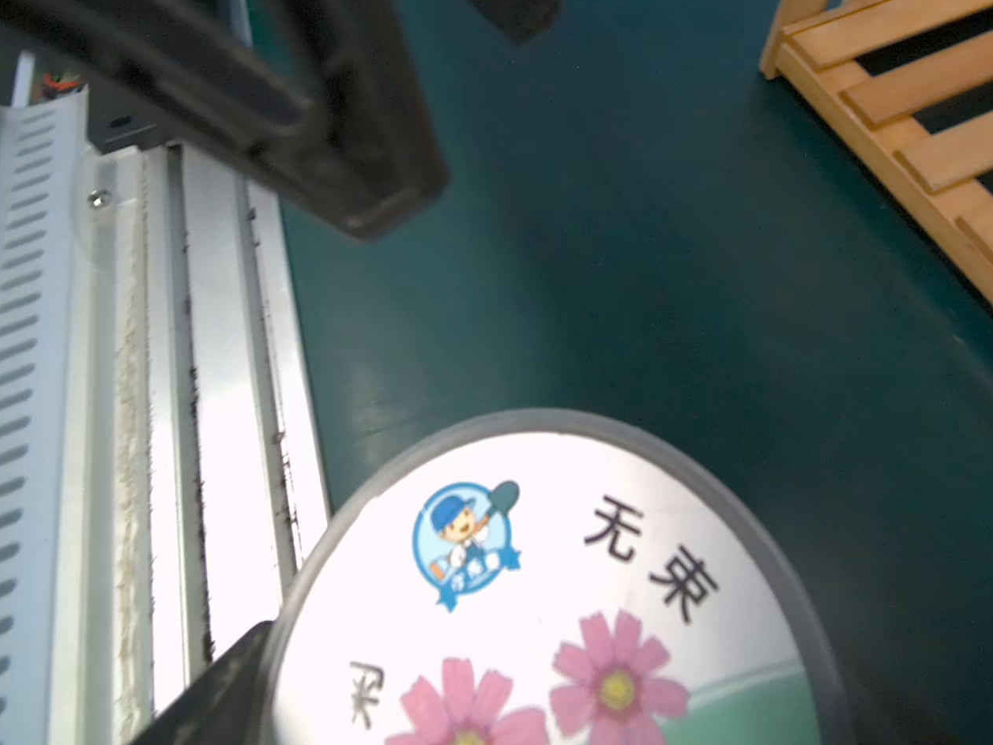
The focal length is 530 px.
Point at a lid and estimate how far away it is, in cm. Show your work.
Location: (551, 675)
Edge pixels: (273, 632), (821, 632)
Size in pixels = 821 - 273 = 548 px
Actual size ~ 8.2 cm
Depth = focal length * actual size / size in pixels = 530 * 8.2 / 548 = 7.9 cm
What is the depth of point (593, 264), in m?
0.210
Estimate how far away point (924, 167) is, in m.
0.190
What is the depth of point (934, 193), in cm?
18.7
